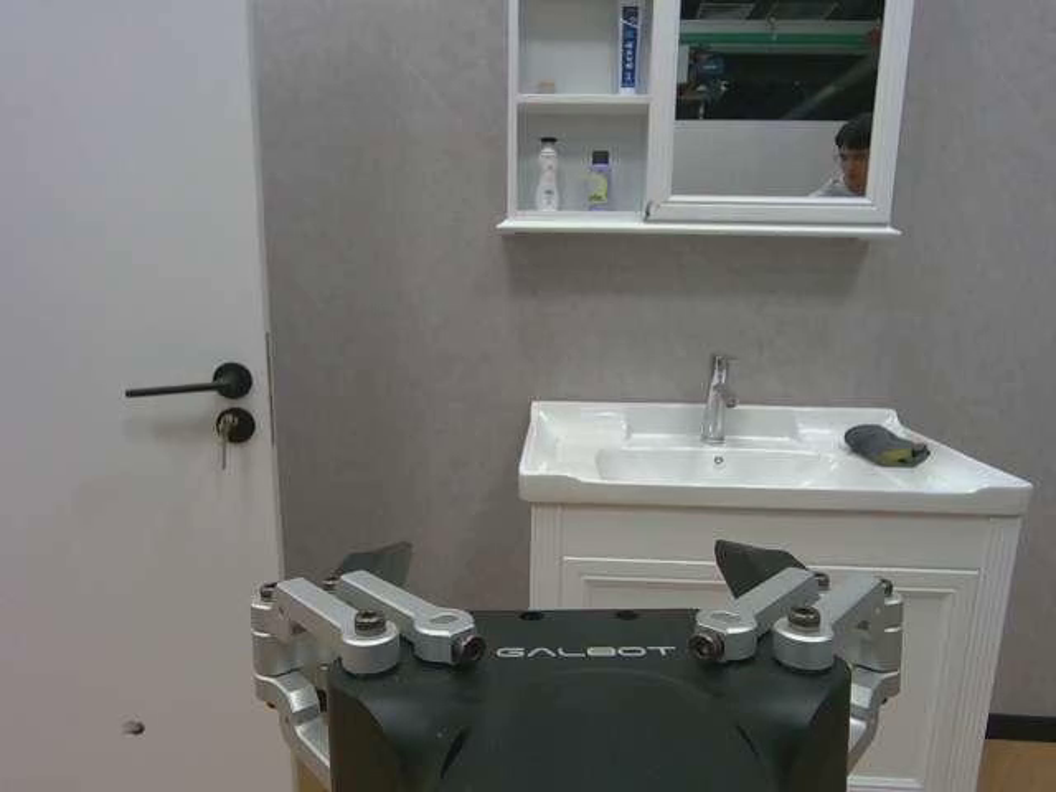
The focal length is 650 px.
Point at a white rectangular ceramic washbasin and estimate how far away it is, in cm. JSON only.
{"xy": [759, 471], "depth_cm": 135.9}
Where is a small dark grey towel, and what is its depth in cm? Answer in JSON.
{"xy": [886, 443], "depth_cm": 126.8}
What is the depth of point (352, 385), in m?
1.507
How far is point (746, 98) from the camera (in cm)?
127.7
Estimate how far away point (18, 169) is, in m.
0.854
